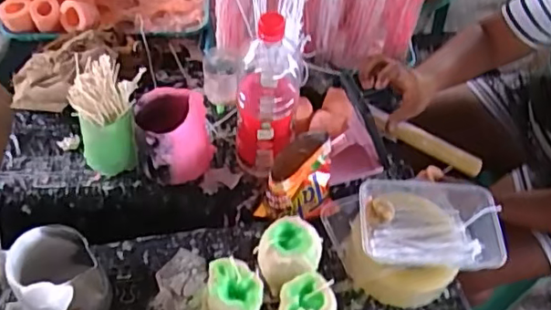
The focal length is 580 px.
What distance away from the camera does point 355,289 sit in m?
0.704

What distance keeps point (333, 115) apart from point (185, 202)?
238 mm

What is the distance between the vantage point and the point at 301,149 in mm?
741

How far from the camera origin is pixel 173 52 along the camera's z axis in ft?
3.033

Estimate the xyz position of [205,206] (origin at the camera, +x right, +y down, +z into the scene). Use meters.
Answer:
(-0.096, 0.071, 0.788)

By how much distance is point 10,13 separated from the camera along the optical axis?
0.916m

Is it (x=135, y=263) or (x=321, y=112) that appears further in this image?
(x=321, y=112)

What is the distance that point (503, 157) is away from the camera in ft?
3.538

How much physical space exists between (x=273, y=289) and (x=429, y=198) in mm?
229

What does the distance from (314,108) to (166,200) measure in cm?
24.4

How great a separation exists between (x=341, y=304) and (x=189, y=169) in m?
0.260

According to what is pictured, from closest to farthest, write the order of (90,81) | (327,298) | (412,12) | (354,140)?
(327,298)
(90,81)
(354,140)
(412,12)

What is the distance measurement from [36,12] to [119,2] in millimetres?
142

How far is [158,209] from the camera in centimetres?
78.6

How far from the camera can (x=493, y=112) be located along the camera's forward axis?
3.640ft

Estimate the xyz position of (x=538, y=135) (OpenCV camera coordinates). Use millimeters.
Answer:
(477, -36, 1044)

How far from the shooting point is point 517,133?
1.082m

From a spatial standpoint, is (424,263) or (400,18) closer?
(424,263)

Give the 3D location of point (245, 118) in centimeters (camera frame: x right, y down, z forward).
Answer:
(-3.7, -4.6, 72.1)

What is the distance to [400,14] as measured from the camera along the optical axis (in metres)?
0.860

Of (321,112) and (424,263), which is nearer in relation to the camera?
(424,263)

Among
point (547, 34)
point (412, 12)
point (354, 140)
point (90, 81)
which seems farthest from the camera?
point (547, 34)

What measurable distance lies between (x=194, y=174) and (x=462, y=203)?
348 millimetres
